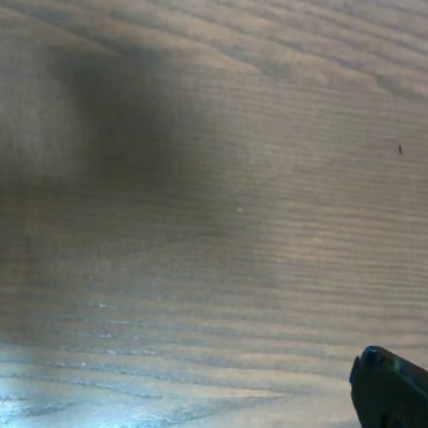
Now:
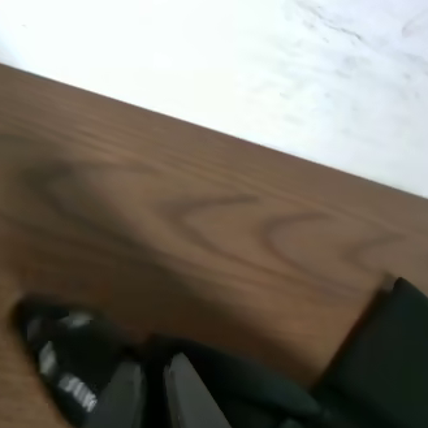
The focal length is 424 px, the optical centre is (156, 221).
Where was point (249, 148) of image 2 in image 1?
out of view
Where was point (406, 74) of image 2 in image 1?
out of view
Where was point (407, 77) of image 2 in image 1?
out of view
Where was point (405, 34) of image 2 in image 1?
out of view
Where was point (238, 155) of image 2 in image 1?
out of view
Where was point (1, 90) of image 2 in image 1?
out of view
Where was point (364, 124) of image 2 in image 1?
out of view
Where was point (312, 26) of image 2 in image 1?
out of view
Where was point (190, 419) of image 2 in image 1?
on the gripper
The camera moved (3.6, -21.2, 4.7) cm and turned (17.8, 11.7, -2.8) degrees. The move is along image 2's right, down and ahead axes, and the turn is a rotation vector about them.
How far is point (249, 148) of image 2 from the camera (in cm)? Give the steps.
In image 1: out of view, so can't triangulate
Estimated depth ≈ 42.9 cm
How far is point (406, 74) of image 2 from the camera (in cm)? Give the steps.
In image 1: out of view, so can't triangulate
Estimated depth ≈ 35.0 cm
